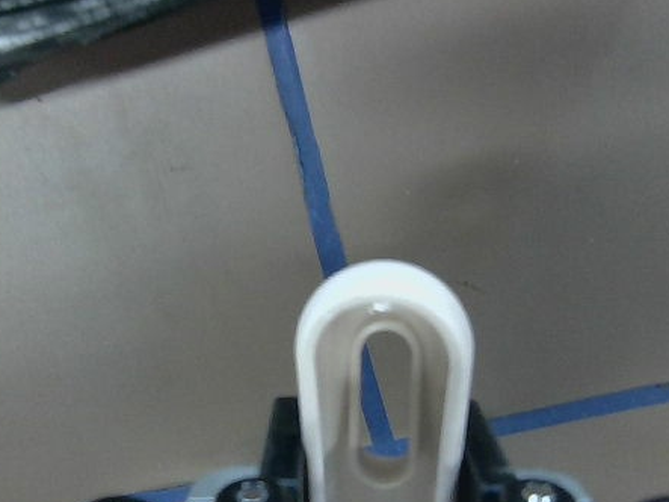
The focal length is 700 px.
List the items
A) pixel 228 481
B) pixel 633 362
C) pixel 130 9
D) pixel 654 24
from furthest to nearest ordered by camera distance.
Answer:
pixel 633 362, pixel 654 24, pixel 130 9, pixel 228 481

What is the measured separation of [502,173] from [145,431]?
185 millimetres

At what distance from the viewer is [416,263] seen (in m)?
0.28

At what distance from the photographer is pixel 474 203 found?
277mm

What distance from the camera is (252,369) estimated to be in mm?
293

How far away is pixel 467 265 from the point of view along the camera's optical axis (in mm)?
282

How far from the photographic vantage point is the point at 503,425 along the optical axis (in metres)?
0.30

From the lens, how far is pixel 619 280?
28.3cm

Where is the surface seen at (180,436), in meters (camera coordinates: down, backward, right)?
(0.081, -0.301, -0.067)

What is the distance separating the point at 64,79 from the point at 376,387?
176 mm

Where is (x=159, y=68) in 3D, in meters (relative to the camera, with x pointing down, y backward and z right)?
(-0.069, -0.267, -0.067)

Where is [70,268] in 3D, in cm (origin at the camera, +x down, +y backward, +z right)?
(0.7, -28.5, -10.8)

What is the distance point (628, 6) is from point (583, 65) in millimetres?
25

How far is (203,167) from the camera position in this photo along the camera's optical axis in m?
0.28

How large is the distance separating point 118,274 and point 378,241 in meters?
0.11

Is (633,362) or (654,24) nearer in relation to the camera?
(654,24)

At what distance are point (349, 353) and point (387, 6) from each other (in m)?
0.16

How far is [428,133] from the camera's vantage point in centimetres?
27.1

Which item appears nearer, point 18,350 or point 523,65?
point 523,65

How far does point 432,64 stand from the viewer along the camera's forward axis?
0.27 meters

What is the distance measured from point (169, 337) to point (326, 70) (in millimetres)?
126

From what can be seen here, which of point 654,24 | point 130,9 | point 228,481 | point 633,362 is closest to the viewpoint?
point 228,481

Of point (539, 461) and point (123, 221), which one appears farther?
point (539, 461)
